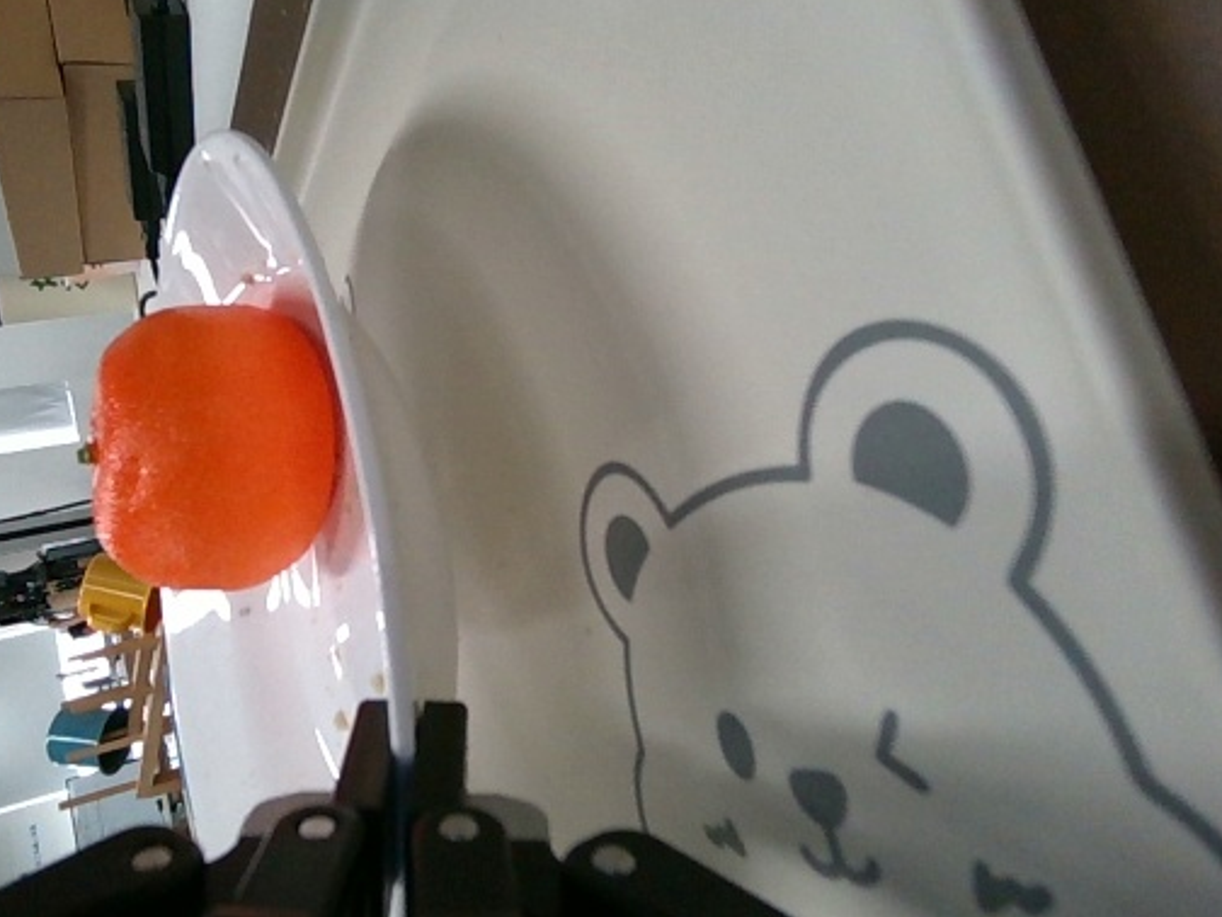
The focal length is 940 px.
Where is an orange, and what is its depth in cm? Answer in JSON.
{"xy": [217, 403], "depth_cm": 21.5}
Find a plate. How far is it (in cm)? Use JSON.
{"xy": [275, 658], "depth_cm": 29.0}
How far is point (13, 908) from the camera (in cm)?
10.1
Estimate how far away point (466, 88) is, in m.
0.201
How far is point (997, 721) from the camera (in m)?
0.102
